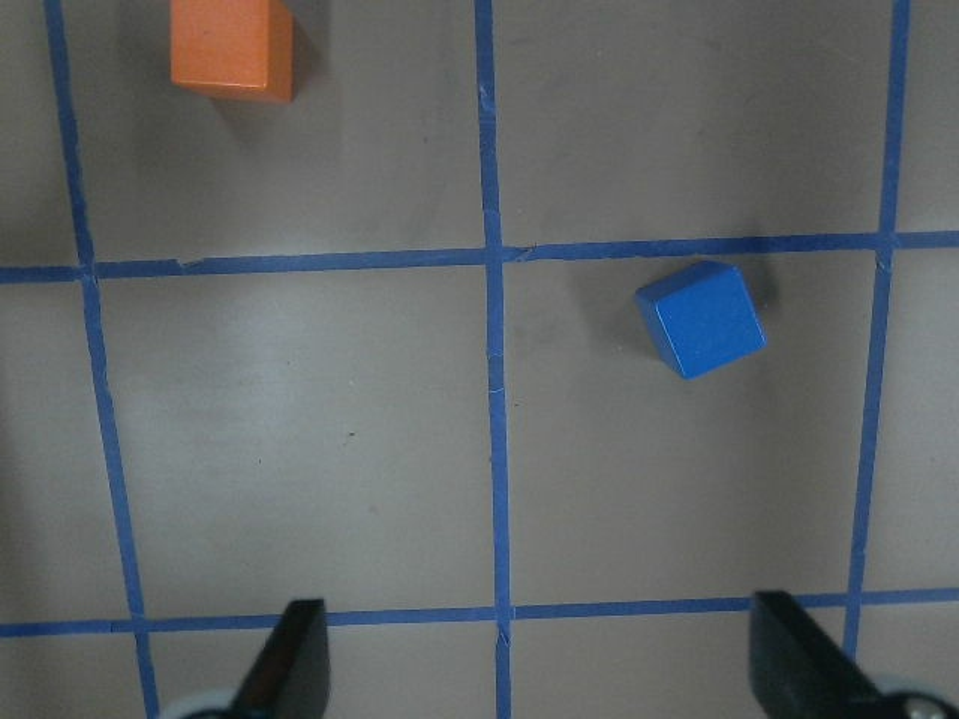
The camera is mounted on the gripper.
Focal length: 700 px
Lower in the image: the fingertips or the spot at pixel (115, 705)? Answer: The spot at pixel (115, 705) is lower in the image.
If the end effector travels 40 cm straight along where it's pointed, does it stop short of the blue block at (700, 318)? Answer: no
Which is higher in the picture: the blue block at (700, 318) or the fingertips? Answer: In the picture, the blue block at (700, 318) appears higher than the fingertips.
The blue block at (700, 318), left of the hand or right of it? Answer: The blue block at (700, 318)? right.
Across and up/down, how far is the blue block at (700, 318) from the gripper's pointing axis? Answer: Go 10.3 cm right and 5.9 cm up.
